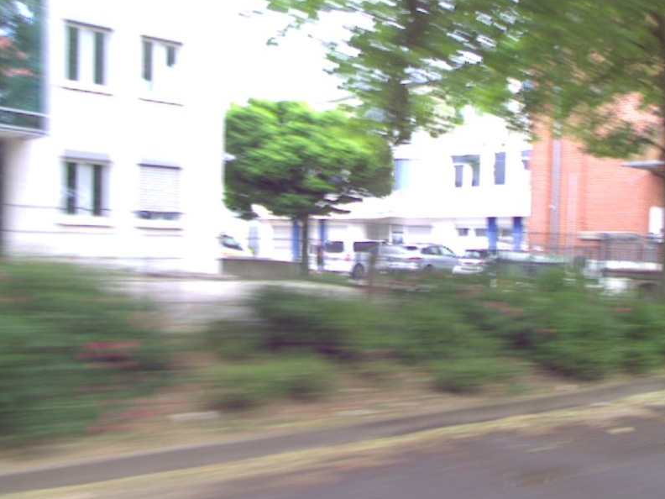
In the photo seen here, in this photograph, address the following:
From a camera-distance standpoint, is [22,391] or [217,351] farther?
[217,351]

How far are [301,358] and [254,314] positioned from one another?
83 cm

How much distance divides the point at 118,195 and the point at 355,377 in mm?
15258

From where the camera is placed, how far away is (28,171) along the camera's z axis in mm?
19914

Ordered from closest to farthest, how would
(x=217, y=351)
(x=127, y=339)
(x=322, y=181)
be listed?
1. (x=127, y=339)
2. (x=217, y=351)
3. (x=322, y=181)

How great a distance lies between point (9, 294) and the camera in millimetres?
5781

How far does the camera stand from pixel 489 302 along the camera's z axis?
9.05 m

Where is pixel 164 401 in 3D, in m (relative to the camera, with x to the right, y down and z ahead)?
(-1.25, 1.08, 6.13)

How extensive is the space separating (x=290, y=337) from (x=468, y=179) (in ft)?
114

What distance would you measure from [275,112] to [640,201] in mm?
11635

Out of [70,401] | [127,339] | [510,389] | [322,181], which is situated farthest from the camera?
[322,181]

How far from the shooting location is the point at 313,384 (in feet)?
22.7

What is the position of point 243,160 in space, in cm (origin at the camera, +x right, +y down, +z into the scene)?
(-271, -256, 2517)

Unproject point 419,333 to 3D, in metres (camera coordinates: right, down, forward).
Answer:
(0.86, 0.80, 8.27)

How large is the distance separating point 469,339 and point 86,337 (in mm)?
3980

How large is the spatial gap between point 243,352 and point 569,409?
3.18m

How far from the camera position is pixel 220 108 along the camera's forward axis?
27389mm

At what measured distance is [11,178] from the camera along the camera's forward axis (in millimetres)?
19654

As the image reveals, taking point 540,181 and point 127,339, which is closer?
point 127,339

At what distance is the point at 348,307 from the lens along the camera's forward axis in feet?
25.8

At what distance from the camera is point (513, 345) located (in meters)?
9.67

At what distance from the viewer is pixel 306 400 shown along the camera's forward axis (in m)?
6.80

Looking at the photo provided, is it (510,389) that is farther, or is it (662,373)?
(662,373)
